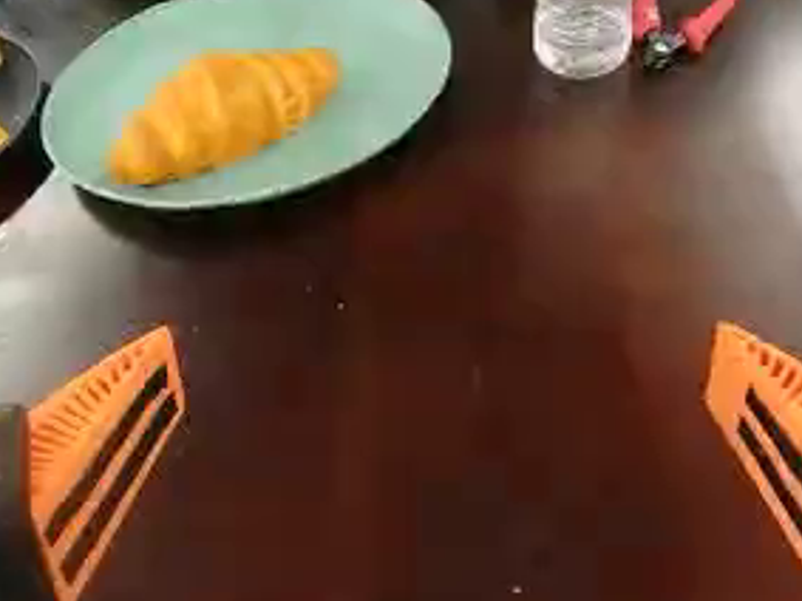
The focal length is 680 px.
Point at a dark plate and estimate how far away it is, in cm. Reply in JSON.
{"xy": [9, 97], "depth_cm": 44.3}
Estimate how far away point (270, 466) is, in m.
0.26
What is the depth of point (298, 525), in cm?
23.8
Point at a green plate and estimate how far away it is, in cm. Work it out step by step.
Location: (389, 41)
Edges: (52, 156), (441, 26)
Size in the image = √((441 - 52)² + (156 - 26)²) = 410 px
Real size ≈ 24.5 cm
Depth = focal length · real size / size in the image = 680 · 24.5 / 410 = 40.6 cm
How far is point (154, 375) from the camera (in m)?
0.17
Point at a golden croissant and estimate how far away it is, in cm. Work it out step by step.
Location: (225, 106)
Edges: (115, 142), (338, 68)
Size in the image = √((338 - 115)² + (142 - 68)²) = 235 px
Real size ≈ 13.0 cm
Depth = focal length · real size / size in the image = 680 · 13.0 / 235 = 37.6 cm
